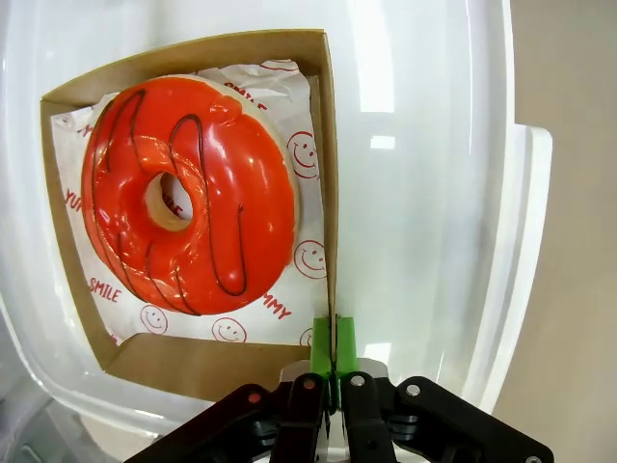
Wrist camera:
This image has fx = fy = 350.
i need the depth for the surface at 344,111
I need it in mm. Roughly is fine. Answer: 128
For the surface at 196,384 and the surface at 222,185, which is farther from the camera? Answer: surface at 196,384
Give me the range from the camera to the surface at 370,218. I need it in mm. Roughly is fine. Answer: 138
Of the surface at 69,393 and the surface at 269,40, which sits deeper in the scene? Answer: surface at 69,393
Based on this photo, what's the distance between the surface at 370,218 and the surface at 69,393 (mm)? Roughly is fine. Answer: 235
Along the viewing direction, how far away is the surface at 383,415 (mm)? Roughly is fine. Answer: 91
